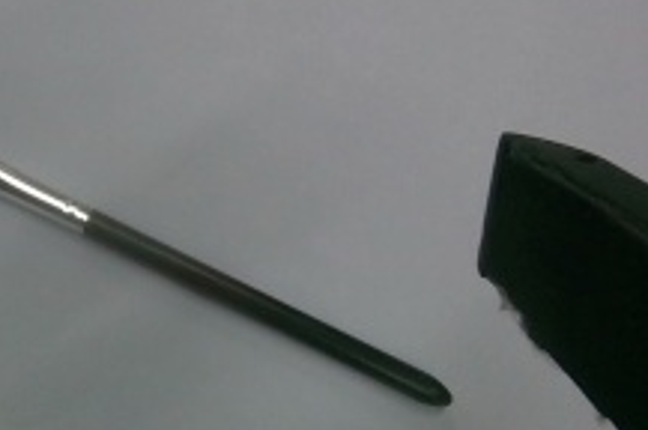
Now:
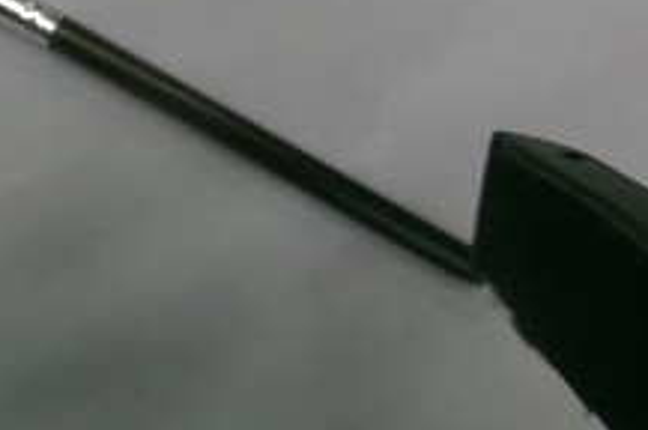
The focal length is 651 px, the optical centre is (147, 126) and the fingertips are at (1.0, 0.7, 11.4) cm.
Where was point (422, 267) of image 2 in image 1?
[394, 396]
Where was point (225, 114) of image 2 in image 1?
[222, 278]
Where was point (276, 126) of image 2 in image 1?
[265, 288]
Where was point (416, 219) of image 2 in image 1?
[385, 356]
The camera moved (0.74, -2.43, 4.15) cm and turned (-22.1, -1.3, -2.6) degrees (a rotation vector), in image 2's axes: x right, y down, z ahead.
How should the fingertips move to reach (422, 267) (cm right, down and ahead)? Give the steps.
Same point in image 1: (394, 396)
Lens distortion: small
With the camera's turn undone = (394, 396) rotated by (22.1, 1.3, 2.6) degrees = (385, 142)
Shift in y = 142 - 267 = -125 px
Pixels from centre = 142 - 126 = 16 px
Depth = (focal length * move down - pixels from centre * move ahead) / shift = (651 * (-2.43) - 16 * 4.15) / (-125) = (-1581.93 - 66.4) / (-125) = -1648.33 / (-125) = 13.2 cm
Right of the camera = (x - centre x) * depth / focal length = (422 - 147) * 13.2 / 651 = 5.6 cm
Down from the camera = (y - centre y) * depth / focal length = (267 - 126) * 13.2 / 651 = 2.9 cm
From the fingertips = (right, down, depth) - fingertips = (5.6, 2.9, 13.2) - (1.0, 0.7, 11.4) = (4.6, 2.2, 1.8) cm
Would the fingertips close on that exact spot? no
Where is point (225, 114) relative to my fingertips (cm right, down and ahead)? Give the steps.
Same point in image 1: (222, 278)
Lens distortion: small
With the camera's turn undone = (222, 278) rotated by (22.1, 1.3, 2.6) degrees = (235, 27)
Shift in y = 27 - 114 = -87 px
Pixels from centre = 27 - 126 = -99 px
Depth = (focal length * move down - pixels from centre * move ahead) / shift = (651 * (-2.43) - (-99) * 4.15) / (-87) = (-1581.93 - (-410.85)) / (-87) = -1171.08 / (-87) = 13.5 cm
Right of the camera = (x - centre x) * depth / focal length = (225 - 147) * 13.5 / 651 = 1.6 cm
Down from the camera = (y - centre y) * depth / focal length = (114 - 126) * 13.5 / 651 = -0.2 cm
From the fingertips = (right, down, depth) - fingertips = (1.6, -0.2, 13.5) - (1.0, 0.7, 11.4) = (0.6, -0.9, 2.1) cm
Would the fingertips close on that exact spot? no
